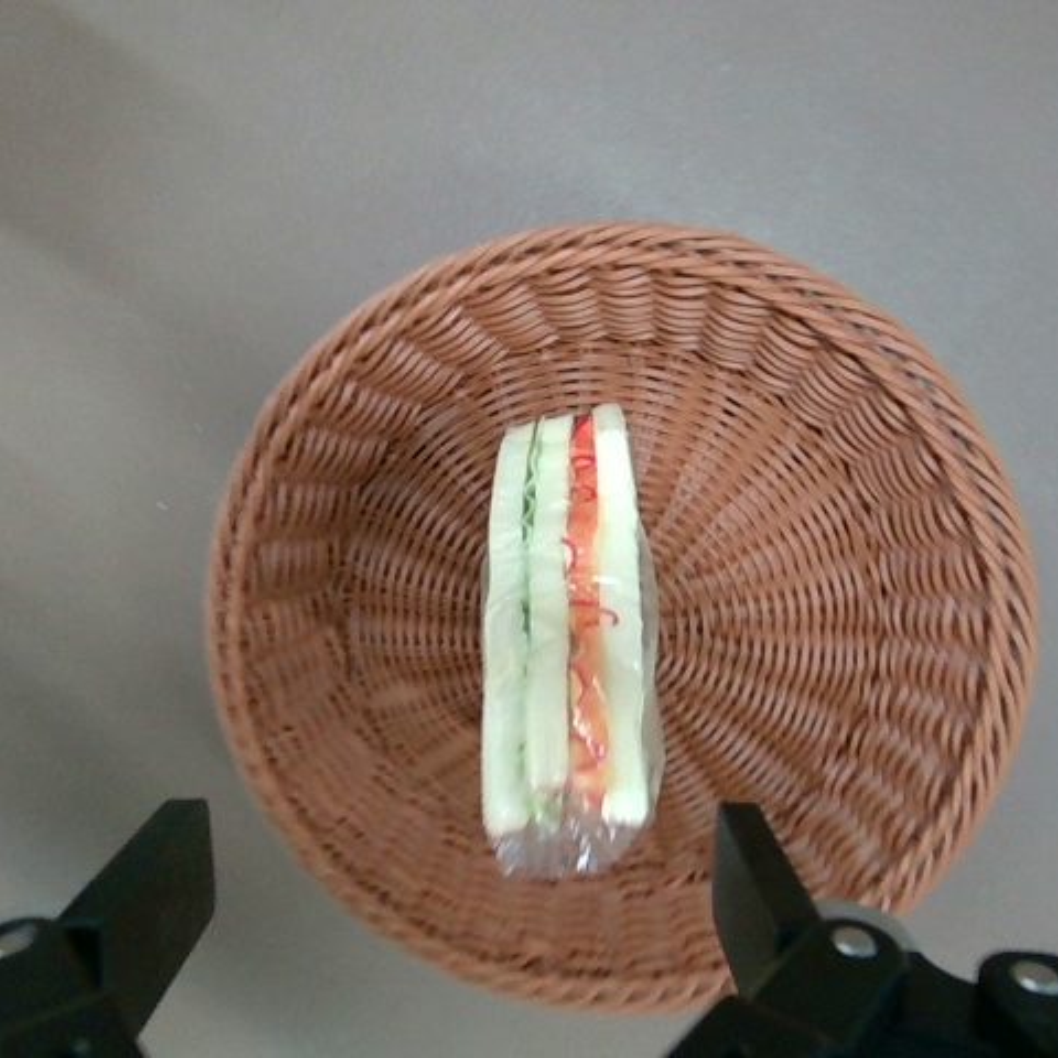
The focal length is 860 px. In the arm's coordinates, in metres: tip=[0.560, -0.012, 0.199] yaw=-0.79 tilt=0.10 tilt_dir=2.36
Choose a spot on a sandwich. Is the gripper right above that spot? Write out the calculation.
Sandwich: at (571, 640)
Where the gripper would land: (522, 660)
Offset right in the image ≈ 0.016 m
Offset up in the image ≈ 0.006 m
Image right, in the arm's axes = (cos(yaw), sin(yaw)) = (cos(-0.79), sin(-0.79)) = (0.704, -0.710)
Image up, in the arm's axes = (-sin(yaw), cos(yaw)) = (0.710, 0.704)
Move = offset right × image right + offset up × image up = 0.016 × (0.704, -0.710) + 0.006 × (0.710, 0.704) = (0.016, -0.007) m
New position = tip + move = (0.560, -0.012) + (0.016, -0.007) = (0.576, -0.019) m
Distance to move = √(0.016² + (-0.007)²) = 0.017 m
Lined up (within 0.02 m)? 0.017 < 0.02, so yes
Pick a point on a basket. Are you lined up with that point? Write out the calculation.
Basket: at (880, 552)
Where the gripper would land: (522, 660)
Offset right in the image ≈ 0.131 m
Offset up in the image ≈ 0.018 m
Image right, in the arm's axes = (cos(yaw), sin(yaw)) = (cos(-0.79), sin(-0.79)) = (0.704, -0.710)
Image up, in the arm's axes = (-sin(yaw), cos(yaw)) = (0.710, 0.704)
Move = offset right × image right + offset up × image up = 0.131 × (0.704, -0.710) + 0.018 × (0.710, 0.704) = (0.105, -0.080) m
New position = tip + move = (0.560, -0.012) + (0.105, -0.080) = (0.665, -0.092) m
Distance to move = √(0.105² + (-0.080)²) = 0.132 m
Lined up (within 0.02 m)? 0.132 ≥ 0.02, so no
